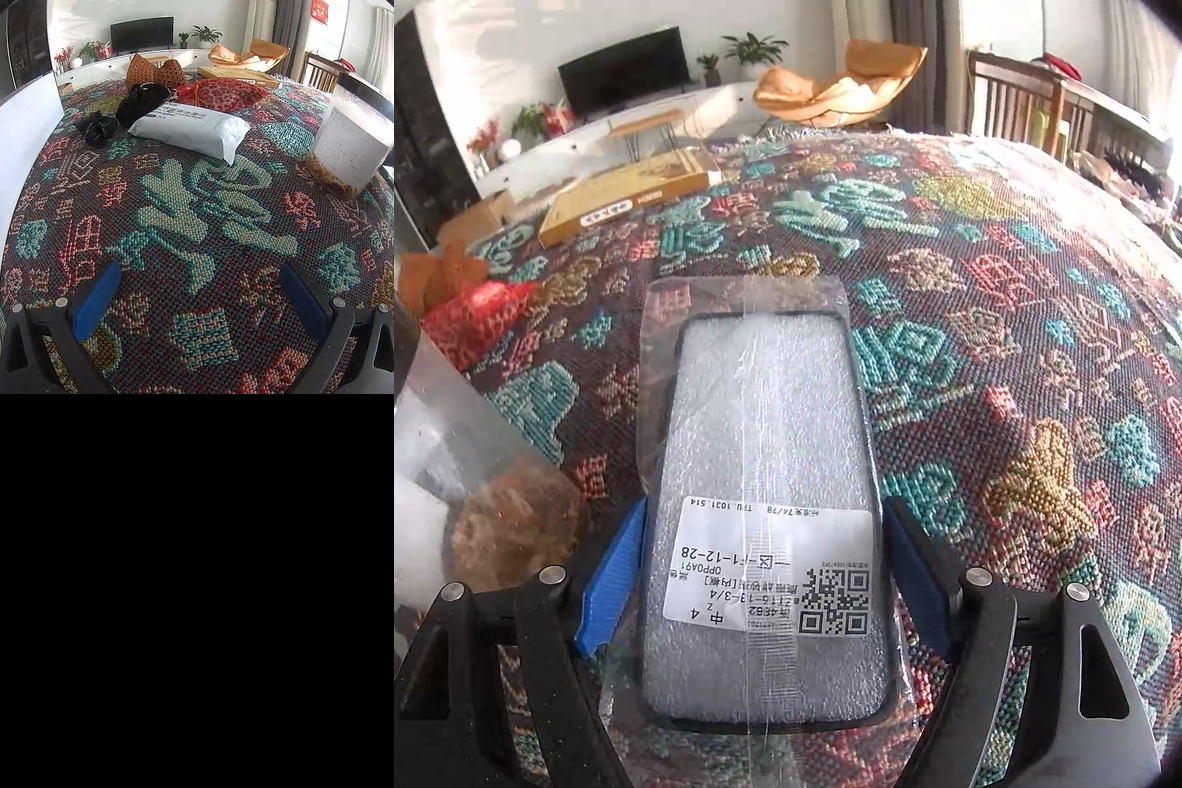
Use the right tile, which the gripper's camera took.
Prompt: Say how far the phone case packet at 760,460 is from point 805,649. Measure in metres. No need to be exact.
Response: It comes to 0.06 metres.

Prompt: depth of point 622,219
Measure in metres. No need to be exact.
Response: Looks like 0.32 metres.

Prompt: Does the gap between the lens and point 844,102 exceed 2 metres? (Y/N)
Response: N

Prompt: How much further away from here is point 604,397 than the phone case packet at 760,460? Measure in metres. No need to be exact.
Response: Point 604,397 sits 0.06 metres further back.

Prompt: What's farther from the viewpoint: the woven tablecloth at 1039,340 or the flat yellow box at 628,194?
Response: The flat yellow box, I'd say.

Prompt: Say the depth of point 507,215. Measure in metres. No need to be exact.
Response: I'd say 1.85 metres.

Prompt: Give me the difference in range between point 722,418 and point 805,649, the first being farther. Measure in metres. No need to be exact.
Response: Around 0.05 metres deeper.

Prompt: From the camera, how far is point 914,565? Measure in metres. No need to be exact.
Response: About 0.08 metres from the camera.

